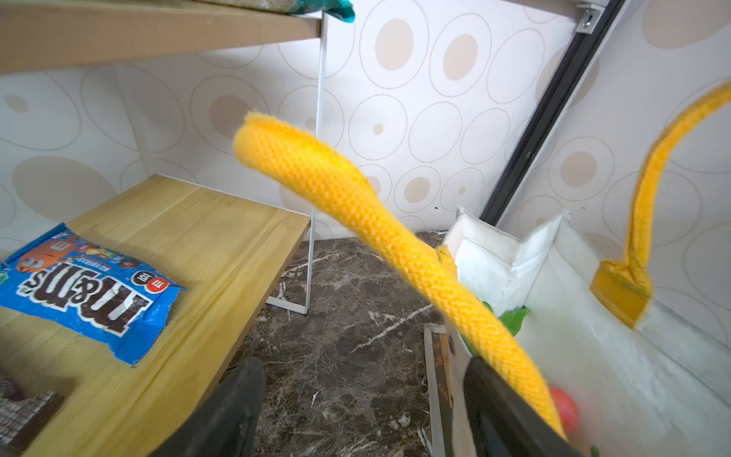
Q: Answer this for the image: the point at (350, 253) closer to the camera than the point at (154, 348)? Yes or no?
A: No
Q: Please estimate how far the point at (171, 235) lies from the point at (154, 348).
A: 10.8 cm
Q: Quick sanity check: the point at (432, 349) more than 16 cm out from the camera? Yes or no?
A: Yes
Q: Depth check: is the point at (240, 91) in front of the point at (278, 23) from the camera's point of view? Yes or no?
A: No
